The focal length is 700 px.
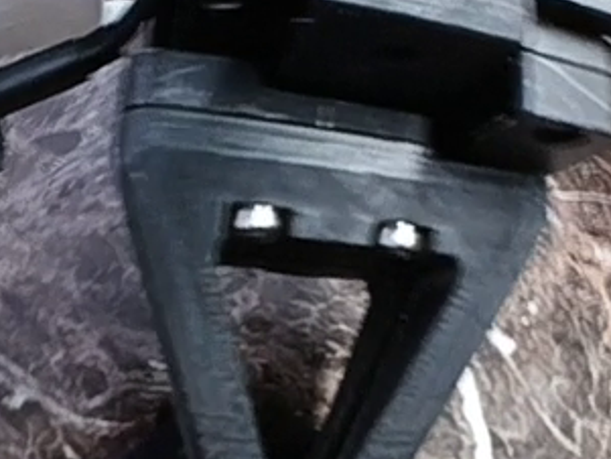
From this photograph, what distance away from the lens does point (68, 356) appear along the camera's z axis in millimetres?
157

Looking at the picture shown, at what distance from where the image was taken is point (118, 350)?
0.529 feet

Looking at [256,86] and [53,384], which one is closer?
[256,86]

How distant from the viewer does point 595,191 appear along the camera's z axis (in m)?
0.243

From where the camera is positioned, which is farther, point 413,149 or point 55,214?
point 55,214

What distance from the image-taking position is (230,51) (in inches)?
3.91

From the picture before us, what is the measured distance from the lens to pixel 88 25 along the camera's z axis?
4.31 inches

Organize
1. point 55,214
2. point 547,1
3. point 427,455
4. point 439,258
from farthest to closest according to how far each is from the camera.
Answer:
point 55,214
point 427,455
point 439,258
point 547,1

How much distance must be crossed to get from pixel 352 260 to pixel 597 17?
0.052m

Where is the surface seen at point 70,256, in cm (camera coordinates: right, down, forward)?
(-6.4, 0.7, 18.3)

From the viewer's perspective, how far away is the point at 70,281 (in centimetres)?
17.6

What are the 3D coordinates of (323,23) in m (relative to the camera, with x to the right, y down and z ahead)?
(0.002, -0.024, 0.081)

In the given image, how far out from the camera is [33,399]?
14.7 cm

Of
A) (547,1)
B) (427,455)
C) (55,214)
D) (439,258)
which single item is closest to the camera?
(547,1)

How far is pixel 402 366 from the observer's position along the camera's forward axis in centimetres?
10.6

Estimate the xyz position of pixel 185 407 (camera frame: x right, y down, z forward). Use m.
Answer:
(-0.017, 0.026, 0.099)

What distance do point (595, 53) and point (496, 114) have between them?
0.016 m

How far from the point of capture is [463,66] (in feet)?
0.286

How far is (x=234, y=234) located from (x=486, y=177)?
0.039m

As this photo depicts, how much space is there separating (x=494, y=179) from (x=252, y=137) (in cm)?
3.7

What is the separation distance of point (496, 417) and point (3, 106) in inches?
5.07

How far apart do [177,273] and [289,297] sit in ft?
0.290

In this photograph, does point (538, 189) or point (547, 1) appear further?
point (538, 189)
